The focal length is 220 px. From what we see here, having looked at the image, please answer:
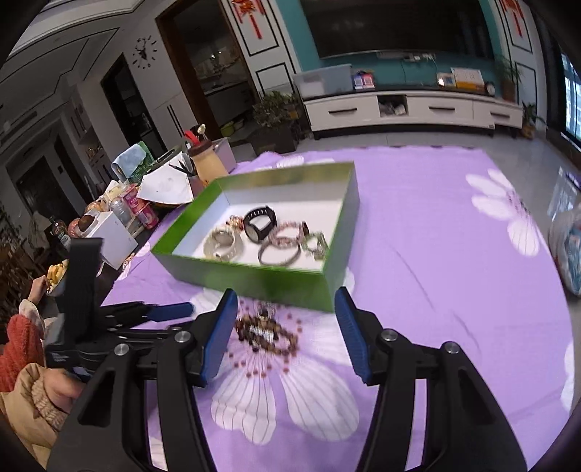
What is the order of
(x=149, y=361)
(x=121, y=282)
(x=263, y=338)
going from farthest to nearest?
(x=121, y=282) → (x=263, y=338) → (x=149, y=361)

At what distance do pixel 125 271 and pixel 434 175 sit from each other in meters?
0.695

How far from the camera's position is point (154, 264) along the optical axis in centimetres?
40.2

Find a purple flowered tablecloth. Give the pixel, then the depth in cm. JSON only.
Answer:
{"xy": [435, 236], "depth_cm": 25.3}

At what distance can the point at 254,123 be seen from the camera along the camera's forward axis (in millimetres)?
3265

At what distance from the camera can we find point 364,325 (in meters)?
0.086

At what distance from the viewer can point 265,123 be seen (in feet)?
6.268

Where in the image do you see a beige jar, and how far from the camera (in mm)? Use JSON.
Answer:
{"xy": [208, 165], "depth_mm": 482}

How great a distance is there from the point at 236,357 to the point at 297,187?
27.9 cm

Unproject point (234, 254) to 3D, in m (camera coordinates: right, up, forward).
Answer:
(-0.080, -0.027, 0.332)

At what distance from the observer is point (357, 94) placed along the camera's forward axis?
1417 mm

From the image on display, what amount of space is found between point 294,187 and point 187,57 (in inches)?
115.66

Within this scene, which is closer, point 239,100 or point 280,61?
point 280,61

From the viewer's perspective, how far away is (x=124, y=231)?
1.526ft

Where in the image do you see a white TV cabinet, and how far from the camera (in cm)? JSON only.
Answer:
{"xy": [414, 109], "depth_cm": 133.1}

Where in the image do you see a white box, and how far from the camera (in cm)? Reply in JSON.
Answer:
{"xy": [114, 237], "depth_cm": 44.2}

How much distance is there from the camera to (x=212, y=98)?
2.649 m

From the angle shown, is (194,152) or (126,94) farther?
(126,94)

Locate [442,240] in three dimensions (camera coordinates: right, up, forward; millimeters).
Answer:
(206, -5, 245)

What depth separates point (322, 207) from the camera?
368mm

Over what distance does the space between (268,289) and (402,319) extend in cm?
14.6
